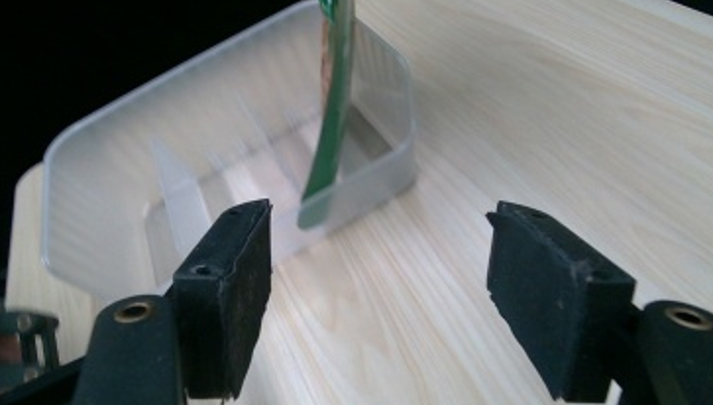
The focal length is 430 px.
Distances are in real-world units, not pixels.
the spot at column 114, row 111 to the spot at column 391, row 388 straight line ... 27.0 cm.
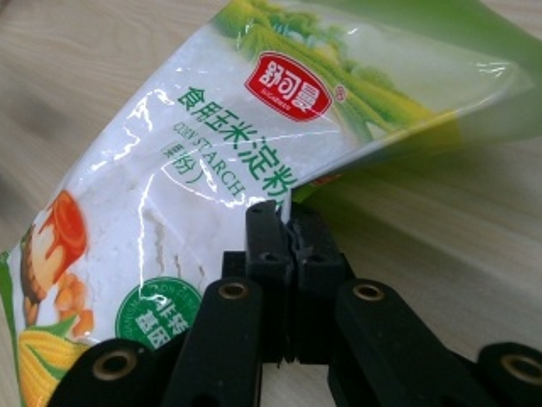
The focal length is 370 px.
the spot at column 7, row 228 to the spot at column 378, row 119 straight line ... 22.3 cm.
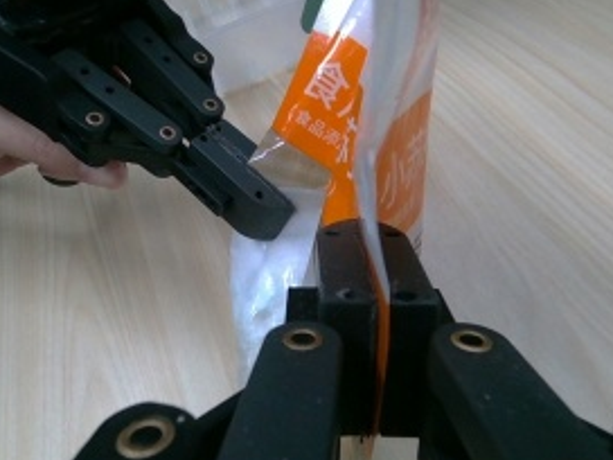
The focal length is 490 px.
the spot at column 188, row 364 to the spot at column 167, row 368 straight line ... 0.9 cm.
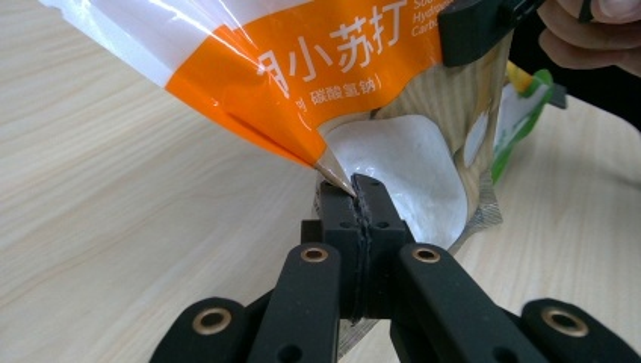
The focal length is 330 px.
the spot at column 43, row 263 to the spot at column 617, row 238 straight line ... 32.5 cm.
